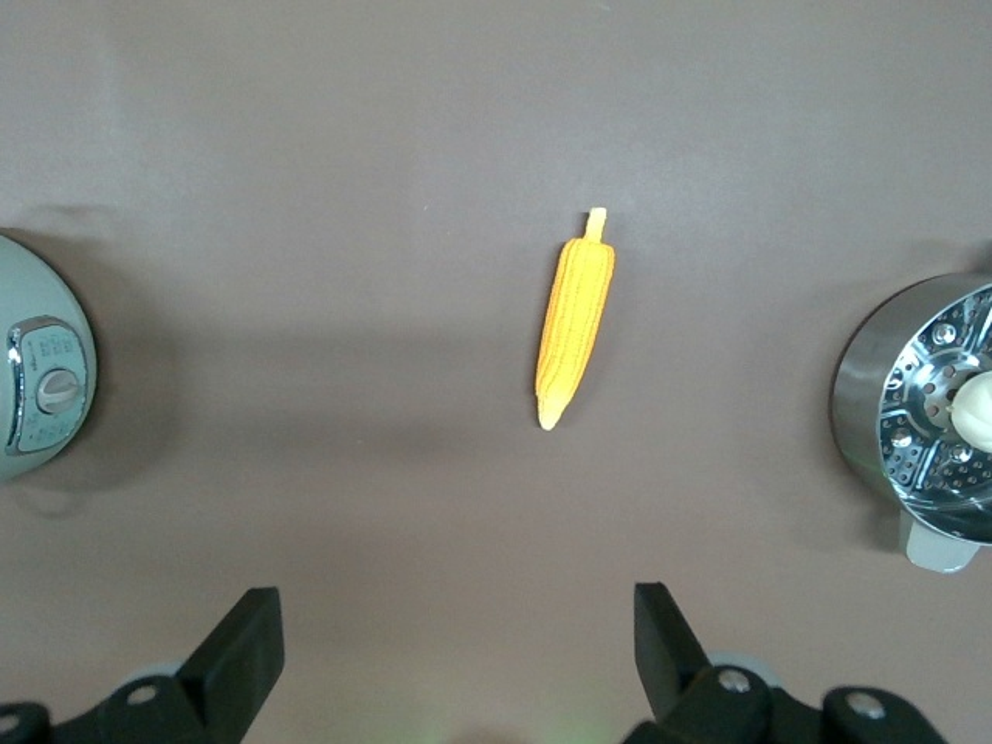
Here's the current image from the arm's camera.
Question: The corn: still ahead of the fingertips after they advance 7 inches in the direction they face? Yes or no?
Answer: Yes.

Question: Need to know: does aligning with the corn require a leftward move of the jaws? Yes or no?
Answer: No.

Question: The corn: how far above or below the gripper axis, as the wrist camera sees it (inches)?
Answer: 4.1 up

